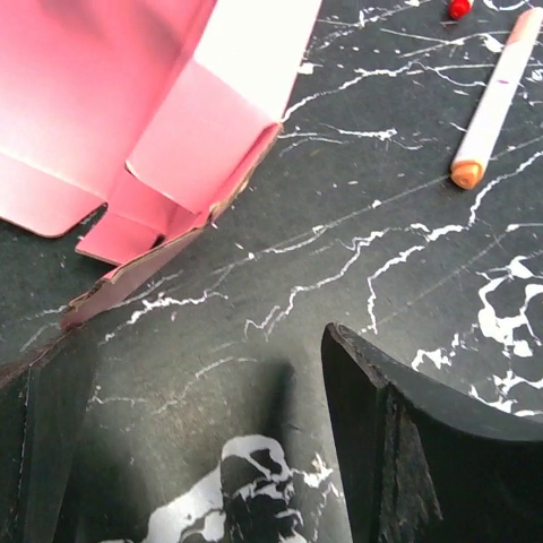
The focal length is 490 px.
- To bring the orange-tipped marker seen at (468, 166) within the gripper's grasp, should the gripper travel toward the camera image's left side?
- No
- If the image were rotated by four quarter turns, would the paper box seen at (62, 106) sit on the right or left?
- Left
